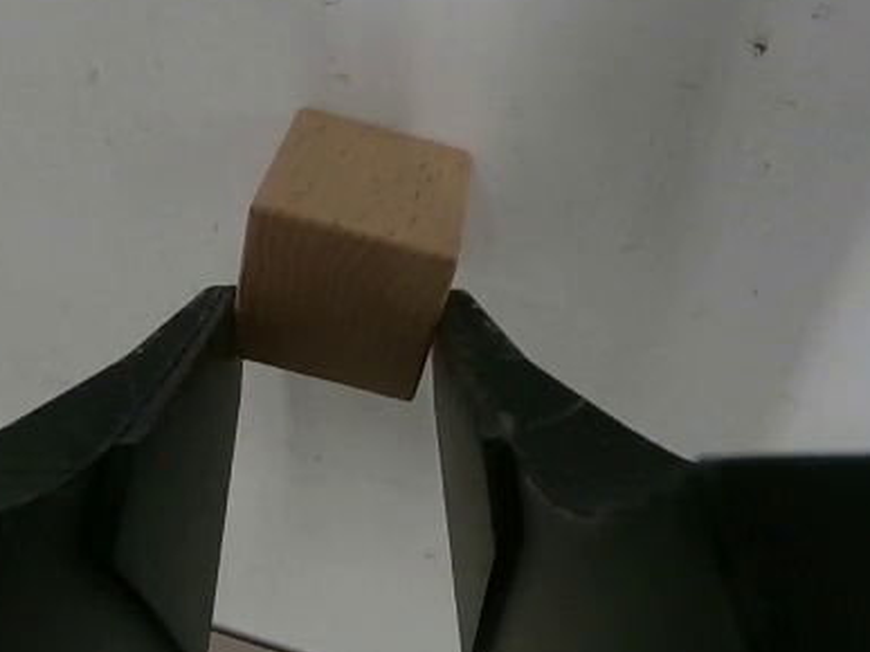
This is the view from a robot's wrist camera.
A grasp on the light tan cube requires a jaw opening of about 1.1 in.
